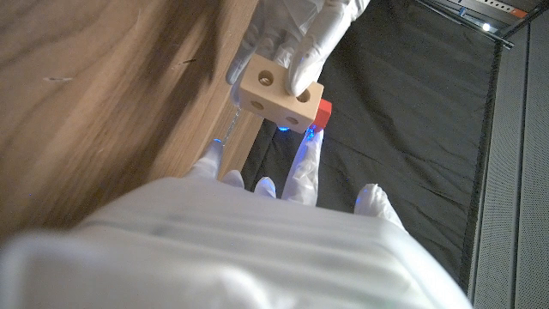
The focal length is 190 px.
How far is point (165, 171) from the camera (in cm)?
23.4
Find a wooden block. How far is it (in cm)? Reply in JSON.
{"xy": [266, 99], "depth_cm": 13.1}
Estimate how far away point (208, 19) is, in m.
0.207
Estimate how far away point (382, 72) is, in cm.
77.4
